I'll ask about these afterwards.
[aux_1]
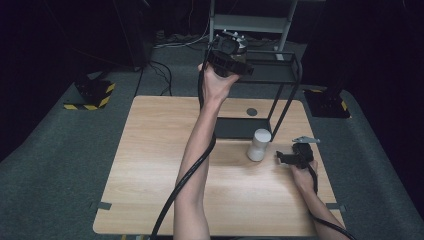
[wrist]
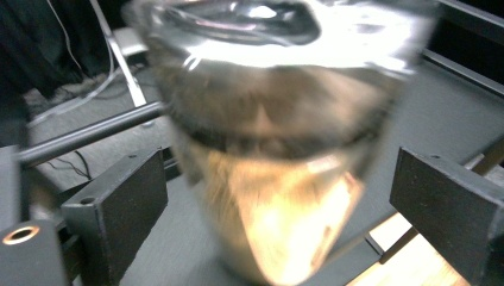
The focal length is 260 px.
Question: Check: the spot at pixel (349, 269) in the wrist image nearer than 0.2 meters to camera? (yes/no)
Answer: No

